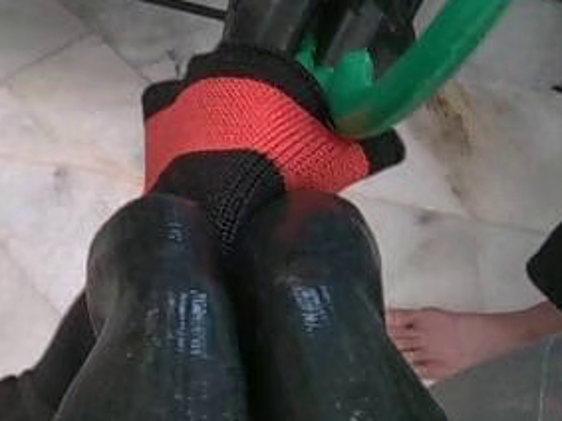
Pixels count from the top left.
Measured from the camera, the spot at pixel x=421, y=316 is 96 centimetres away.
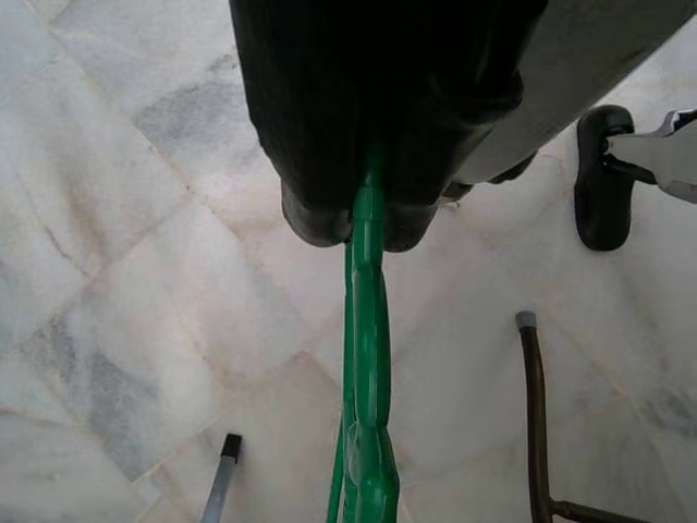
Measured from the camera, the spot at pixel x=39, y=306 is 63 centimetres away.
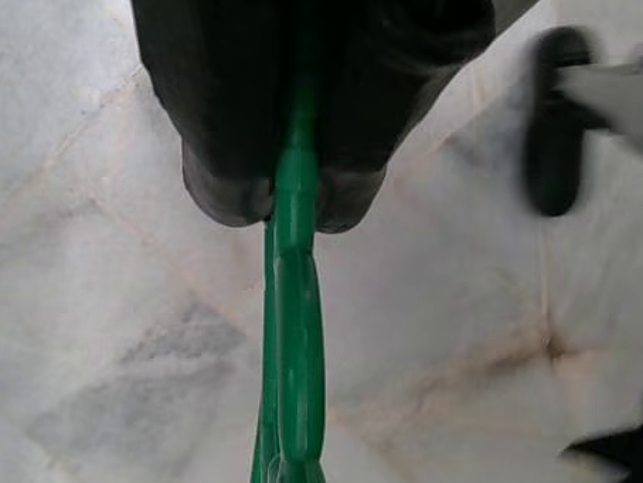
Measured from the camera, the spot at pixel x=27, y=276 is 59 centimetres away.
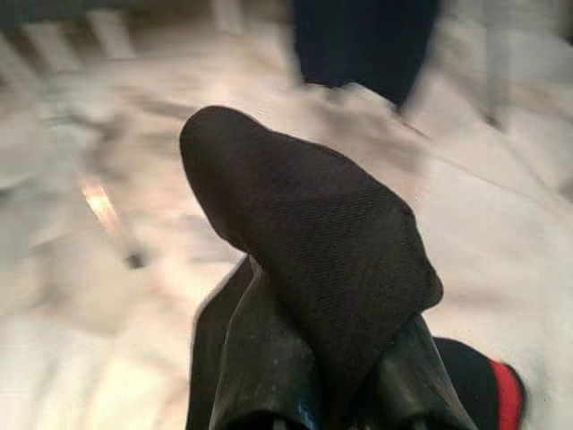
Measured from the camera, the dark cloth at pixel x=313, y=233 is 6 centimetres away.
